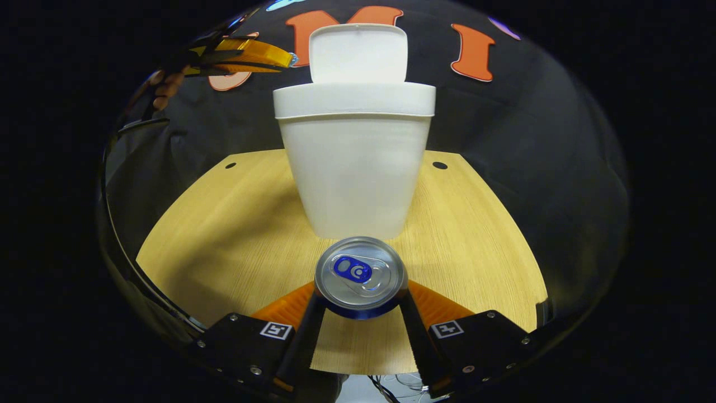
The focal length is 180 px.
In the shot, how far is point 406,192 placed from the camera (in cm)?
23.6

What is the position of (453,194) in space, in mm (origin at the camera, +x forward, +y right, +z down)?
(399, 233, -33)

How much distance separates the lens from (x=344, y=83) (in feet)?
0.440

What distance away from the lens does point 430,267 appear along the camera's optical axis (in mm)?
255

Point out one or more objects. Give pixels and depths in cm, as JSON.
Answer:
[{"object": "wooden desktop", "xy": [224, 234], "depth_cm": 31.3}, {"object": "desktop garbage bin", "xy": [353, 168], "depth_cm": 20.4}, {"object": "pop can", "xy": [360, 276], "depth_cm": 11.3}]

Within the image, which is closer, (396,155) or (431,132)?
(396,155)

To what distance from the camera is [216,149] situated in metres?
0.622

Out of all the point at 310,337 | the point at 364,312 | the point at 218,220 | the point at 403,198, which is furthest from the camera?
the point at 218,220

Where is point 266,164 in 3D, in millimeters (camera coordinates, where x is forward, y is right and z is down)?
(566, -332, -170)

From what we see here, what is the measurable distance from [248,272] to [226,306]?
8.8 centimetres

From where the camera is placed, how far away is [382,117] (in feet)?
0.525

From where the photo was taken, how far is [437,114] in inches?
18.92

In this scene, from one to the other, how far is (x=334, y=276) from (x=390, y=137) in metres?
0.160

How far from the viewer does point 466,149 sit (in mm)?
569

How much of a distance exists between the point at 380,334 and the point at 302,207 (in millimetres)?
310

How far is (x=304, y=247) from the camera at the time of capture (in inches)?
11.49

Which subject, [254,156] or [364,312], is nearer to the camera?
[364,312]

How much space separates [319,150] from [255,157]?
605mm
